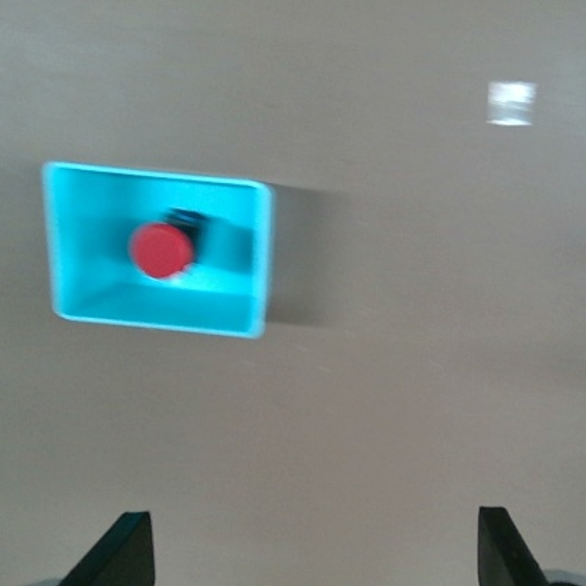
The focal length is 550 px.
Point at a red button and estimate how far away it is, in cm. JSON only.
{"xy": [161, 250], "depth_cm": 36.0}
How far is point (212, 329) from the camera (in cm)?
39.3
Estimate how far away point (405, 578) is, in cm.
54.0
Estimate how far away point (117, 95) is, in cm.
40.5
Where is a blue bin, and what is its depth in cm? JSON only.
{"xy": [98, 205], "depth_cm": 41.5}
